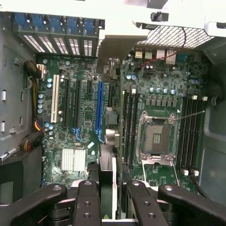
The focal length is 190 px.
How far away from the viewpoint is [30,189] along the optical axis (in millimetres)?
265

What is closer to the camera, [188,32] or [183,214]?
[183,214]

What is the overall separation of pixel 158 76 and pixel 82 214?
1.062 feet

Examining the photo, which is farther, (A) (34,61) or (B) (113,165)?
(A) (34,61)

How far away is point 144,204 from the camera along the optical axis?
0.09m

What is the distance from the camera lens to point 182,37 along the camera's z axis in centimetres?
27.8

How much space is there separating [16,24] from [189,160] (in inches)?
14.62

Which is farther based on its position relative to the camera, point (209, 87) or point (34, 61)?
point (209, 87)

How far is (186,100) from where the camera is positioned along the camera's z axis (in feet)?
1.21

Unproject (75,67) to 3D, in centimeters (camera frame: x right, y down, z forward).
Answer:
(-7.0, -8.4, 34.1)

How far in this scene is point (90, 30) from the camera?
23.1 cm

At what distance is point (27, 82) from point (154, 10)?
0.703 ft

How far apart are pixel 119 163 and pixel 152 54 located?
10.56 inches

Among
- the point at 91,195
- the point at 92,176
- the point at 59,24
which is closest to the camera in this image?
the point at 91,195

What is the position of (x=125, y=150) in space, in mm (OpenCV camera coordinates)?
(23, 73, 357)

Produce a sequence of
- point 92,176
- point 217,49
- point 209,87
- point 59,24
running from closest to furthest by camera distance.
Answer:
point 92,176, point 59,24, point 217,49, point 209,87

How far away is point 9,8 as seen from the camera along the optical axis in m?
0.19

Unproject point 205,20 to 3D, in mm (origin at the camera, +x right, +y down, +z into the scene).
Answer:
(104, -104, 218)

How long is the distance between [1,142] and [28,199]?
161 mm

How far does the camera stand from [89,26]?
22.4cm

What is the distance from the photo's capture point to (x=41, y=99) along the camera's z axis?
1.091 ft

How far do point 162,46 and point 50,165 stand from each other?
293 millimetres

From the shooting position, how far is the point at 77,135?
0.33 meters
